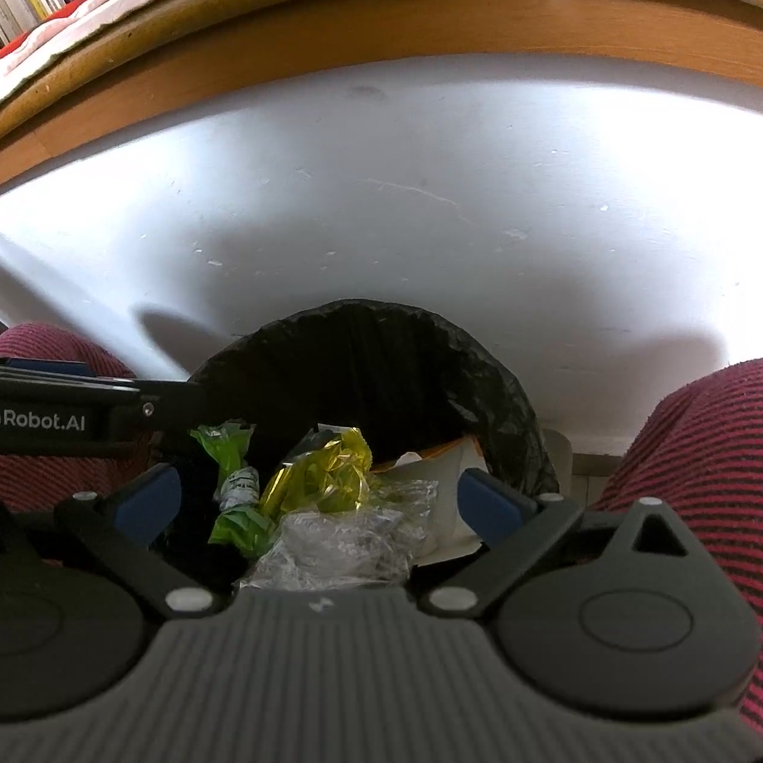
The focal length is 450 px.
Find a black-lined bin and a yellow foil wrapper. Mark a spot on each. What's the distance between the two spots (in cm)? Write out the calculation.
Black-lined bin: pixel (364, 363), depth ≈ 37.3 cm
Yellow foil wrapper: pixel (322, 469), depth ≈ 36.0 cm
Difference in the image plane ≈ 9.2 cm
Depth difference = 37.3 - 36.0 = 1.3 cm
Straight-line distance = sqrt(difference in the image plane^2 + depth difference^2) = sqrt(9.2^2 + 1.3^2) = 9.3 cm
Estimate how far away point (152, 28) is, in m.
0.159
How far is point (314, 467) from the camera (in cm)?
35.8
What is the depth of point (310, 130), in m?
0.244
